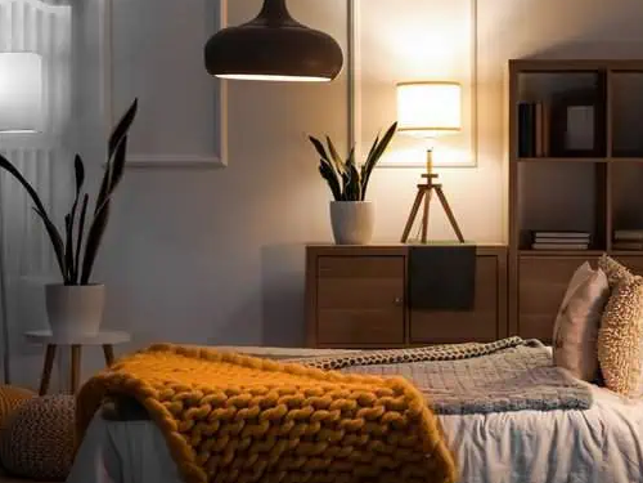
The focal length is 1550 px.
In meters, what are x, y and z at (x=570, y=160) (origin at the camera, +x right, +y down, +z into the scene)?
(1.06, -0.34, 6.59)

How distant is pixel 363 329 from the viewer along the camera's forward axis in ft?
21.5

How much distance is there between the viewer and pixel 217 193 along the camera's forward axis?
23.3 ft

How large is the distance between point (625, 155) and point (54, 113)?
2576 mm

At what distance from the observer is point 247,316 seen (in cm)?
710

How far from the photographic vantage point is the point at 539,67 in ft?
21.7

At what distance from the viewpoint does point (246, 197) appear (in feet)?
23.3

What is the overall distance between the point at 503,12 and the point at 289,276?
153 centimetres

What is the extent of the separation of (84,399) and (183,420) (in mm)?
418

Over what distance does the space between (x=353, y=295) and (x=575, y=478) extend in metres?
2.48

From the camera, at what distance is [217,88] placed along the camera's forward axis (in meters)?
7.07

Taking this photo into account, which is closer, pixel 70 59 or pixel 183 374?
pixel 183 374

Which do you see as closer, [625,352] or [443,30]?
[625,352]

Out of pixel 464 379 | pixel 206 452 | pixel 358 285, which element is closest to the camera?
pixel 206 452

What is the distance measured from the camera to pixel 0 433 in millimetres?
5955

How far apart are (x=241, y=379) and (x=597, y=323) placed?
1170 mm

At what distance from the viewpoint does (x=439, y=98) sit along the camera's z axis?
22.0ft

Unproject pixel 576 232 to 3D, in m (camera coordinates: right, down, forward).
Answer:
(1.11, -0.04, 6.75)

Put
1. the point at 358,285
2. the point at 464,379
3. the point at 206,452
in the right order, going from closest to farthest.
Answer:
the point at 206,452 → the point at 464,379 → the point at 358,285

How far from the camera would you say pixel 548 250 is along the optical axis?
6.58 m

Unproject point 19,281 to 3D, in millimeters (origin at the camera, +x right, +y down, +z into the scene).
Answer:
(-1379, 183, 7123)

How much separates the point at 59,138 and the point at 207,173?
0.69 metres

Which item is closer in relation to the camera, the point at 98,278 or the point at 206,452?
the point at 206,452
